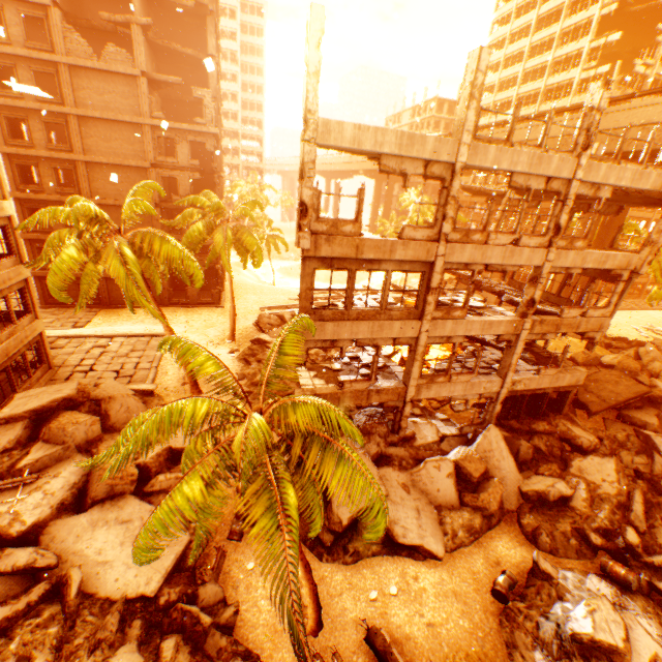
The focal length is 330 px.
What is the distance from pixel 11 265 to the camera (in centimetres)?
1591

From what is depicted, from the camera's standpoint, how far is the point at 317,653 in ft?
29.4

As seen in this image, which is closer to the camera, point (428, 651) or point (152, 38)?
point (428, 651)

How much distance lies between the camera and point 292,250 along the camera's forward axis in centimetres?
7119

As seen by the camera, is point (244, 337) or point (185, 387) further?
point (244, 337)

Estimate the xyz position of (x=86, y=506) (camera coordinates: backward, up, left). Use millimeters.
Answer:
(-10945, -5798, 8089)

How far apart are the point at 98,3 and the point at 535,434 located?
4584cm

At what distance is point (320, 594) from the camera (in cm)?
1038

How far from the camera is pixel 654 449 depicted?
15.4 meters

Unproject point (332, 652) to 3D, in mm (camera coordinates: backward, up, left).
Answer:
(-9023, -8756, -42)

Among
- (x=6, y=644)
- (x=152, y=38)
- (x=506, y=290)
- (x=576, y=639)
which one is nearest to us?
(x=6, y=644)

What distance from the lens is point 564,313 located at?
49.0ft

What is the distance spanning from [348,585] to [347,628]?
3.51ft

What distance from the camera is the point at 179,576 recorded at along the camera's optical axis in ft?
34.5

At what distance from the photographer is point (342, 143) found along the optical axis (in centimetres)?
966

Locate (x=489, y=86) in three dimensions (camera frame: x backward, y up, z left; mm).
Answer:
(-54219, 40071, -26008)

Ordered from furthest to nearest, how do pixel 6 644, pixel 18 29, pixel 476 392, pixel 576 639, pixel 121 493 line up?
pixel 18 29 > pixel 476 392 > pixel 121 493 > pixel 576 639 > pixel 6 644

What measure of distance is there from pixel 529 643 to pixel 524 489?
5.46 metres

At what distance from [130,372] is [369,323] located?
52.1 ft

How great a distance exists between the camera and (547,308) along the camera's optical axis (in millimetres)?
15578

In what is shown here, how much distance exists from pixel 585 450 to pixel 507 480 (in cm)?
500

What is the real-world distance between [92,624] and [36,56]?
33541 mm

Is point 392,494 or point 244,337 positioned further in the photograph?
point 244,337
